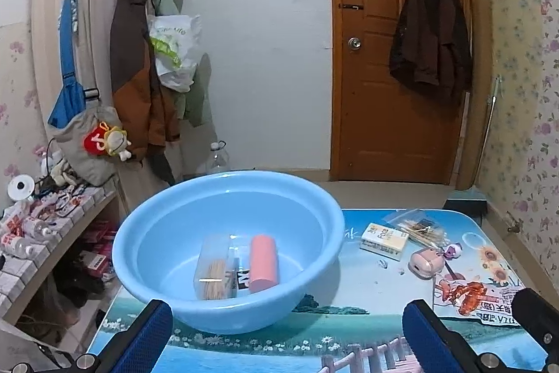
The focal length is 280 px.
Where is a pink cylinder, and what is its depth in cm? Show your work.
Pixel: (263, 263)
Edges: (249, 263), (277, 263)
Span in pixels = 277 - 249 = 28 px
Real span ≈ 3.4 cm
Depth = focal length × real span / span in pixels = 280 × 3.4 / 28 = 34.0 cm
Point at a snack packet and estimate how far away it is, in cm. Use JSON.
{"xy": [477, 299], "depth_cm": 28.2}
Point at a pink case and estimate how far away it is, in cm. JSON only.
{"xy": [426, 261], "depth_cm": 32.4}
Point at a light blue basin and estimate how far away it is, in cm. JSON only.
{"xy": [140, 231], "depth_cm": 30.5}
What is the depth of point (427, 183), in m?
1.768
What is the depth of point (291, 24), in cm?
125.3
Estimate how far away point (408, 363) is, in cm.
23.2
